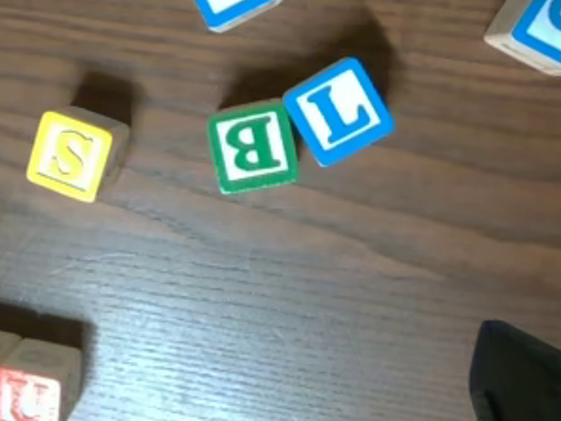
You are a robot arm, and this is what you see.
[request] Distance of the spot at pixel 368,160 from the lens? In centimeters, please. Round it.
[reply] 26 centimeters
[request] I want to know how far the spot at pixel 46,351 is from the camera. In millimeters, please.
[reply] 273 millimeters
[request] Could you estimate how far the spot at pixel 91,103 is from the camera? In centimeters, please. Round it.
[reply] 26 centimeters
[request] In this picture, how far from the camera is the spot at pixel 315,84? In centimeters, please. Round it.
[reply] 23 centimeters
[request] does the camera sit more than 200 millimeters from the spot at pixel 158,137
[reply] yes
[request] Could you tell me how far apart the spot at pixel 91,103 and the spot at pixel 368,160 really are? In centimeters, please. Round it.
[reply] 12 centimeters
